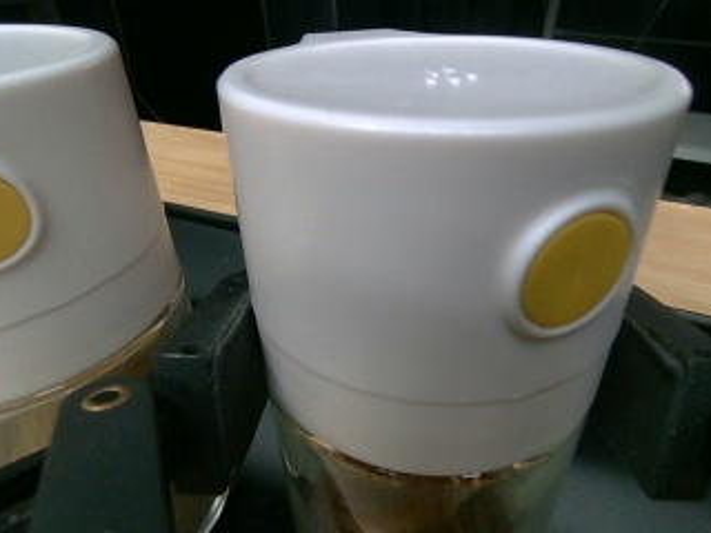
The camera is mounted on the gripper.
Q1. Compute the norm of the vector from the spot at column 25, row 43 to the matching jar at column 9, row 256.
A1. Somewhere around 41 mm.

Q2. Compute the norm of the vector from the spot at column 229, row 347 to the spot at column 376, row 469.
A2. Somewhere around 27 mm.

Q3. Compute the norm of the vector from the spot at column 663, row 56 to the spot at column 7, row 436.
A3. Somewhere around 1854 mm.

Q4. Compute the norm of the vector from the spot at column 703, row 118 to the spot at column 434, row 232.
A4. Somewhere around 1769 mm.

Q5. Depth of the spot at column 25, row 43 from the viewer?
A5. Depth: 85 mm.

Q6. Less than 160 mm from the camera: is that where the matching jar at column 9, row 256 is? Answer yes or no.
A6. Yes.

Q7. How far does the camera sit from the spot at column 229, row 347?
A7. It's roughly 70 mm from the lens.

